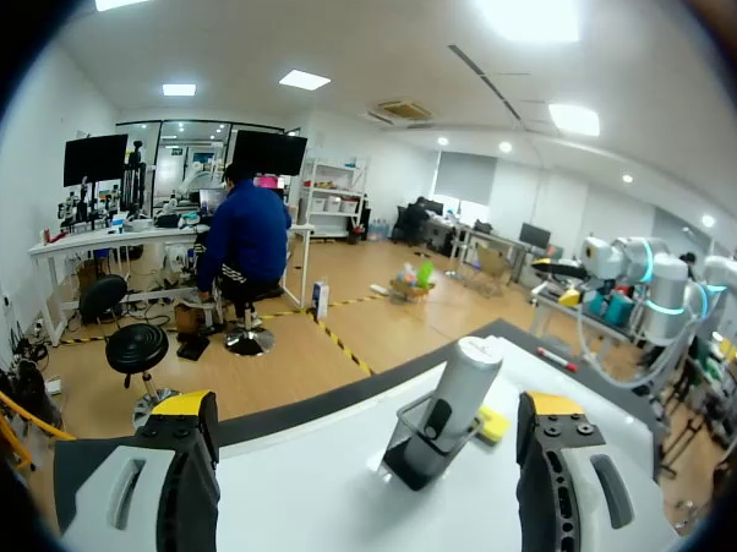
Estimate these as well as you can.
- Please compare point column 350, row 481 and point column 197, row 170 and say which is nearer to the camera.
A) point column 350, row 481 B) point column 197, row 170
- A) point column 350, row 481
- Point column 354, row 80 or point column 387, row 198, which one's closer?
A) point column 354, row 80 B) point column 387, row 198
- A) point column 354, row 80
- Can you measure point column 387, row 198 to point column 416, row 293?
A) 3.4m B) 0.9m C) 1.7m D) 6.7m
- A) 3.4m
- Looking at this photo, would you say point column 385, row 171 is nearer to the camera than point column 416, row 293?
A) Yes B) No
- B) No
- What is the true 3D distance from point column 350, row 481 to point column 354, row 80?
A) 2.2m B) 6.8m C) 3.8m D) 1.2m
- C) 3.8m
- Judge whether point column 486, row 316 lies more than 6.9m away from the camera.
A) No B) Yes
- A) No
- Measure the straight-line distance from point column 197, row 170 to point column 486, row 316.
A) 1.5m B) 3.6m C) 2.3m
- B) 3.6m
